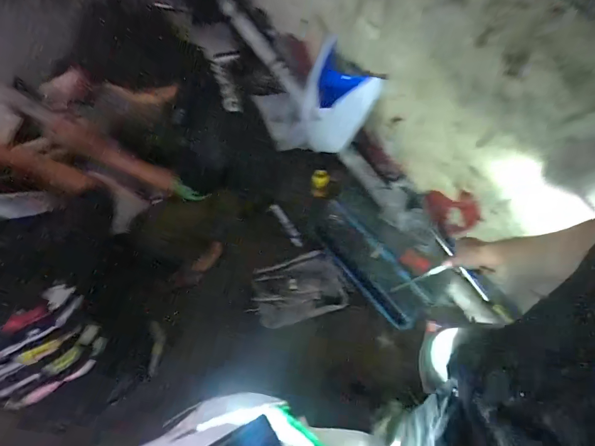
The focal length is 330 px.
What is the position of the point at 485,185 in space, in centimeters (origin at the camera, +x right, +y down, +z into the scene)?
(57.7, -11.4, 102.0)

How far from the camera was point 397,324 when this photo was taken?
48.24 inches

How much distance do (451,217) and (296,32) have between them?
971 mm

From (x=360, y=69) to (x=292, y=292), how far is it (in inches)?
34.84

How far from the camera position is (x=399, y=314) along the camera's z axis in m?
1.214

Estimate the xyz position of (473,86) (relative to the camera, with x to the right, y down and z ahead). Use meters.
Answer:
(0.453, -0.351, 0.861)

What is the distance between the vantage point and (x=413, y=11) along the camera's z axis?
2.870 ft

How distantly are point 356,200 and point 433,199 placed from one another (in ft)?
1.002

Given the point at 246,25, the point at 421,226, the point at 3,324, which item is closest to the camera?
the point at 3,324

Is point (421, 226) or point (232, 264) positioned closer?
point (421, 226)

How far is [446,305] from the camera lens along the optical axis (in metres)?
1.216

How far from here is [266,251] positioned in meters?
1.373

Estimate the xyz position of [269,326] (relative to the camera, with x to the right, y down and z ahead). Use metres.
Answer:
(-0.106, 0.391, 1.262)

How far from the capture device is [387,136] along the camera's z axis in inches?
50.29

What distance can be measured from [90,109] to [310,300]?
3.126 ft

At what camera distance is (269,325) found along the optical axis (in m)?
1.262

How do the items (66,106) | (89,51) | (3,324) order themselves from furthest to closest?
(66,106), (89,51), (3,324)

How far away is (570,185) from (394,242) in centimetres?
55.0

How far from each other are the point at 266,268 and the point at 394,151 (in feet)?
2.272

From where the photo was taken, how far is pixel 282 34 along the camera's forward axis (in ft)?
4.768

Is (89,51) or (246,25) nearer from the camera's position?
(89,51)

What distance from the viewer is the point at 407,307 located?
1198 millimetres
